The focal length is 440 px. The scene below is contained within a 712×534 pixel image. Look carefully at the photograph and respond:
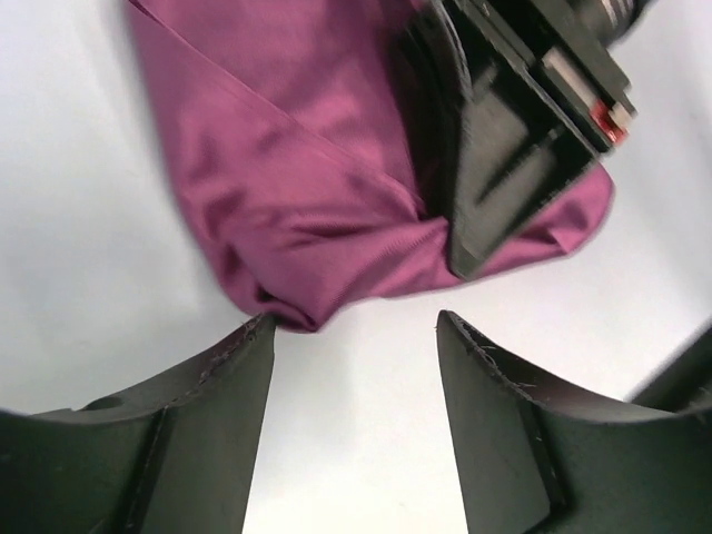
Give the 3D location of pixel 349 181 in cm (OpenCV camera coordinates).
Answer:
(-0.3, -3.9, 20.4)

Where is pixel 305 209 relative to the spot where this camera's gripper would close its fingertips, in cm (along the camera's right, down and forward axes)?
(-2.1, -4.2, 4.4)

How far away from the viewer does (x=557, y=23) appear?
0.167 m

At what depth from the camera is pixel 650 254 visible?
322 mm

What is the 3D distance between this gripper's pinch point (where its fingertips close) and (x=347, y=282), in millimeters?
31

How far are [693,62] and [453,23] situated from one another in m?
0.335

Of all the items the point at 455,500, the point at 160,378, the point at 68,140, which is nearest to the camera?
the point at 160,378

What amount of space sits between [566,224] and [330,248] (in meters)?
0.145

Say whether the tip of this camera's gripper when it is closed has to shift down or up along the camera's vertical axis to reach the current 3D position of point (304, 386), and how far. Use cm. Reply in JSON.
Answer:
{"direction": "down", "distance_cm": 3.5}

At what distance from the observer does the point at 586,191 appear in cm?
24.3

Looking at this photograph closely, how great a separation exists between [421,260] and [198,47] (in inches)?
5.19

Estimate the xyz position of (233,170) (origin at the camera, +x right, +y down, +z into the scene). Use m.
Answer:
(-0.051, -0.039, 0.181)

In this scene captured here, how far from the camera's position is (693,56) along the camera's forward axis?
14.91 inches

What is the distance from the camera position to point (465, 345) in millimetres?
113

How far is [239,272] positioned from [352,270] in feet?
0.148

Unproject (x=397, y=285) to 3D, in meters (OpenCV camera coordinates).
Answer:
(0.019, 0.009, 0.207)

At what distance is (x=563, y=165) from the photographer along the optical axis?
0.651 ft

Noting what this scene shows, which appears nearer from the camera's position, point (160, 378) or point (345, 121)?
point (160, 378)

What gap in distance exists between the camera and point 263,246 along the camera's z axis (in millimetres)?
172

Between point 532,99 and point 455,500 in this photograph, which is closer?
point 532,99

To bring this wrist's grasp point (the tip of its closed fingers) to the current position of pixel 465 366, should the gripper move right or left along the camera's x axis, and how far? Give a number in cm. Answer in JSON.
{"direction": "right", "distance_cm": 3.0}

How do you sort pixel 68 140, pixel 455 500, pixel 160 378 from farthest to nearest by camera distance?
pixel 455 500
pixel 68 140
pixel 160 378

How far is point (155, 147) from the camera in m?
0.171

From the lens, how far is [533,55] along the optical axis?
18.0 centimetres

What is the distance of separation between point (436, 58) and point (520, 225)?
8.5cm

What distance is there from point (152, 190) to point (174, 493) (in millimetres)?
129

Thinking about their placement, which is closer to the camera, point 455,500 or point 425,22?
point 425,22
